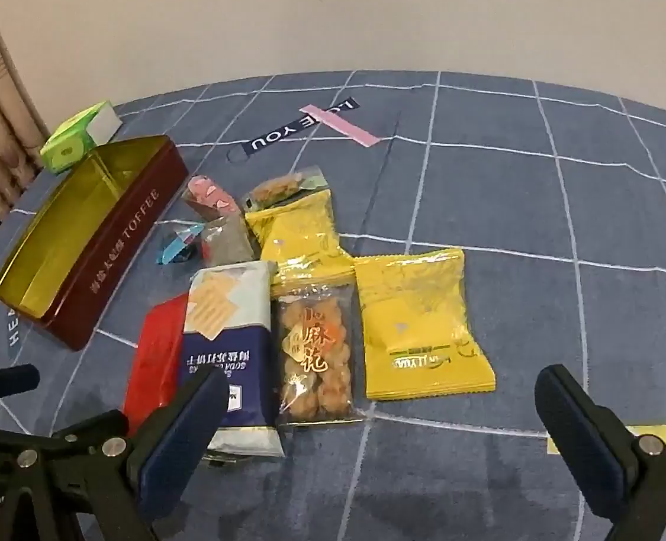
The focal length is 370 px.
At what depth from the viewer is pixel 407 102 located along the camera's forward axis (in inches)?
14.88

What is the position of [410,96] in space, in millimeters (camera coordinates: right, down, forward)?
(86, -204, 385)

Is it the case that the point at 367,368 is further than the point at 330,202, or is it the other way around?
the point at 330,202

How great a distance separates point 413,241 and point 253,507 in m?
0.207

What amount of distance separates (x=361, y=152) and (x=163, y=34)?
1.517 ft

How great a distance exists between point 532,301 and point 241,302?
0.605 ft

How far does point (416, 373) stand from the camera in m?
0.190

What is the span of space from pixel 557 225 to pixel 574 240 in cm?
1.8

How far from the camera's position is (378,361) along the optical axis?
0.194 m

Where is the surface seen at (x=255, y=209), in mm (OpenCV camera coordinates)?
(-69, -52, 313)

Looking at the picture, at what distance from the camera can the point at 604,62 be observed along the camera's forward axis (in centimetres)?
31.0

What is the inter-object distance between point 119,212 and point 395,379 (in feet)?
0.917

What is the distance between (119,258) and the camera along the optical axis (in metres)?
0.302

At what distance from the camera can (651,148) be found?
0.270m

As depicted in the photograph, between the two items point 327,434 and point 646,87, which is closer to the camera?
point 327,434

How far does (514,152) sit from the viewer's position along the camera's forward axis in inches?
11.73

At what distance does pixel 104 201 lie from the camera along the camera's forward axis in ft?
1.288

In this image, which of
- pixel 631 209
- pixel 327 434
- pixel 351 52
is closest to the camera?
pixel 327 434

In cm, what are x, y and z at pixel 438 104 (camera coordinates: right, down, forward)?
(11.4, -18.6, 36.5)

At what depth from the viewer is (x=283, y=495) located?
0.569ft

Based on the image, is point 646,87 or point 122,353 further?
point 646,87

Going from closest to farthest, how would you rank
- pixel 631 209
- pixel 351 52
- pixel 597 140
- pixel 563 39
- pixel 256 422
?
pixel 256 422 → pixel 631 209 → pixel 597 140 → pixel 563 39 → pixel 351 52

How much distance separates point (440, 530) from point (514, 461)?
0.178ft
